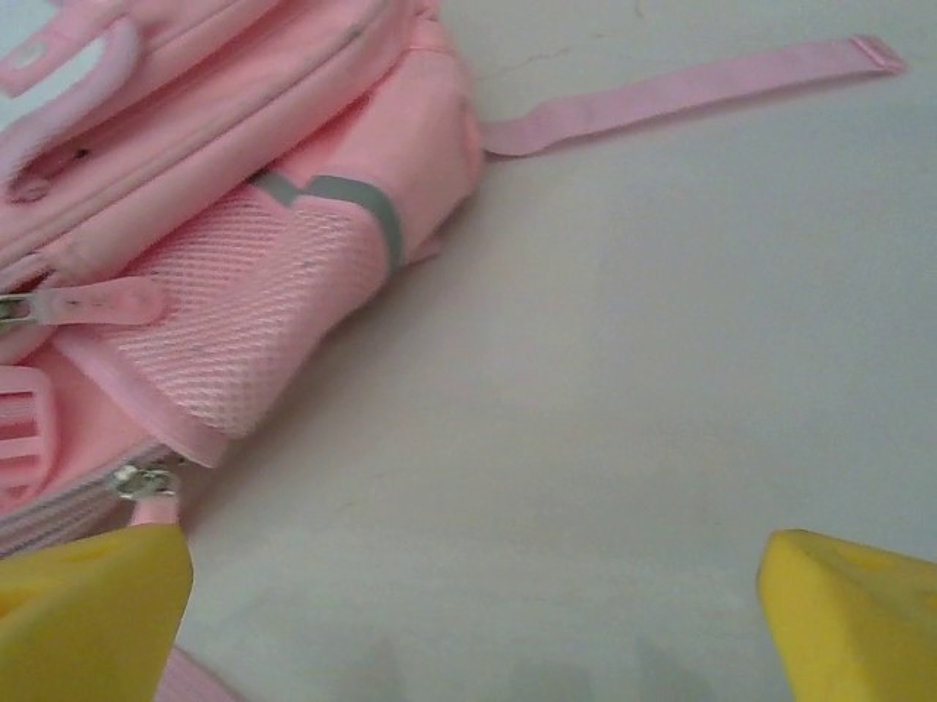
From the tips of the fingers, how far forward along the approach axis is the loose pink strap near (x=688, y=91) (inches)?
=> About 8.3 inches.
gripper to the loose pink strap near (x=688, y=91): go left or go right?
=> right
